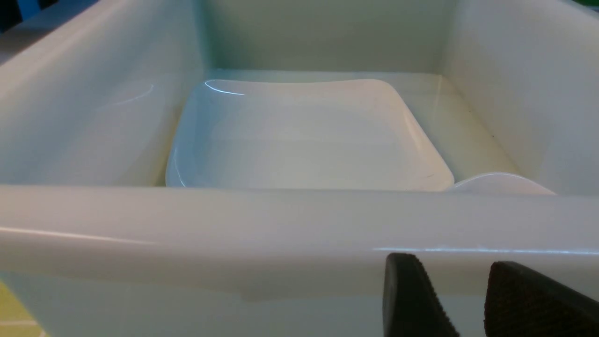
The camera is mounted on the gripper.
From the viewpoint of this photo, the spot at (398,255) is 0.111 metres away.
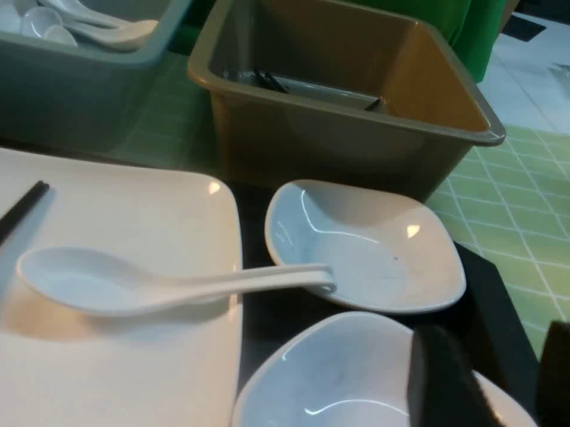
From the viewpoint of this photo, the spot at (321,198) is 0.388 metres away.
